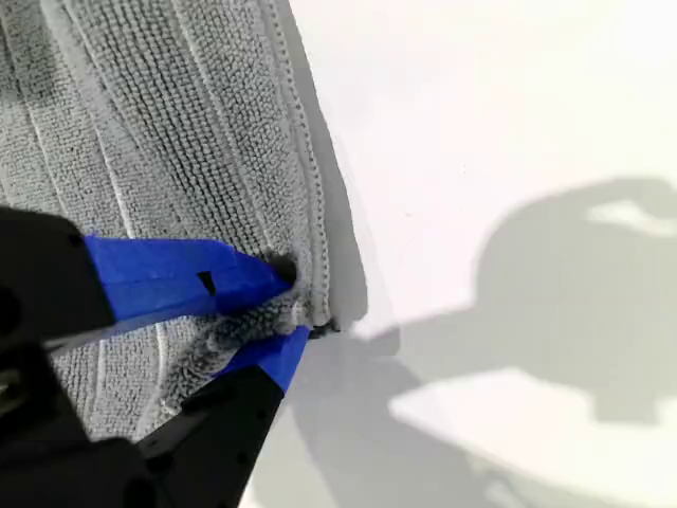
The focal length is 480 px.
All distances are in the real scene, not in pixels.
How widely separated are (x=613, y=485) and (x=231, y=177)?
5.36 inches

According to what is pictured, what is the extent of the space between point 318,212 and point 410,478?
89mm

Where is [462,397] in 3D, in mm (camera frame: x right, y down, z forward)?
(35, 41, 138)

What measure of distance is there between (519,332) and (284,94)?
90 millimetres

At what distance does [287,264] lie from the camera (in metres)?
0.14

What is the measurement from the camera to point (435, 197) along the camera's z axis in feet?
0.41

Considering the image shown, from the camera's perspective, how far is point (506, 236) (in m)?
0.12

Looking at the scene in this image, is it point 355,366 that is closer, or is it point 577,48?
point 577,48

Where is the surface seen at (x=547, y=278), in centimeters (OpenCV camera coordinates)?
(5.2, 0.7, 12.2)

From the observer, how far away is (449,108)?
0.386 feet

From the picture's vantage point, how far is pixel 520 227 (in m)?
0.12

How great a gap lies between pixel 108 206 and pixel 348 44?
0.09 m

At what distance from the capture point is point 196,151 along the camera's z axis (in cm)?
13.7

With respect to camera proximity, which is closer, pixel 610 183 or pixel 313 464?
pixel 610 183

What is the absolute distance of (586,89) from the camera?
10.8 centimetres

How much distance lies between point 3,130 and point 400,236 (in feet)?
0.44

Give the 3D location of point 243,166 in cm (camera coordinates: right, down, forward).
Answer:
(-2.8, -2.4, 13.5)

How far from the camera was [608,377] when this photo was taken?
0.12 m

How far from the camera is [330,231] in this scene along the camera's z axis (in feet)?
0.45

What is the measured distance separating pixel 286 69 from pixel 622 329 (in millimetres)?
109
